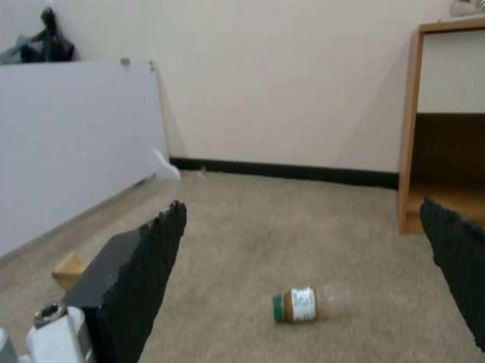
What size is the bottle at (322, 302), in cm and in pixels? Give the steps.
True size ≈ 17.5 cm
Edges: (273, 307), (350, 300)
Size in pixels = √((350 − 273)² + (307 − 300)²) = 77 px
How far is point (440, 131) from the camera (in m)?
1.011
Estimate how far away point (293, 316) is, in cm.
59.1
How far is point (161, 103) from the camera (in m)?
1.411
